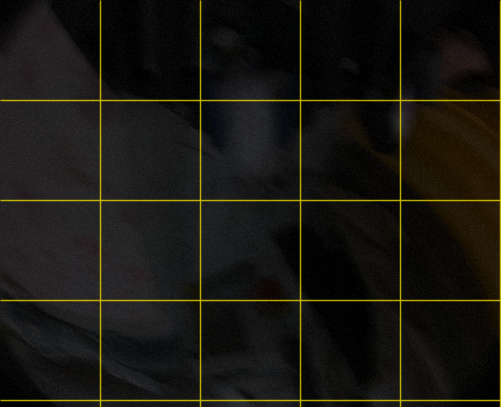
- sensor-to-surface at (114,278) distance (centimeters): 23.1
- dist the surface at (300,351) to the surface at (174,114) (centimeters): 97.8
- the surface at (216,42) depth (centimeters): 36.4
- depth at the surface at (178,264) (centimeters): 52.6
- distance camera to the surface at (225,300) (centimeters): 122.1
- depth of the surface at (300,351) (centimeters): 64.8
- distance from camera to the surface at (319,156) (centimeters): 76.5
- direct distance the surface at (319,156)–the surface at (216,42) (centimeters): 58.9
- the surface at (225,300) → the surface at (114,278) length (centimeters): 116.3
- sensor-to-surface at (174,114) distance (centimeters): 19.3
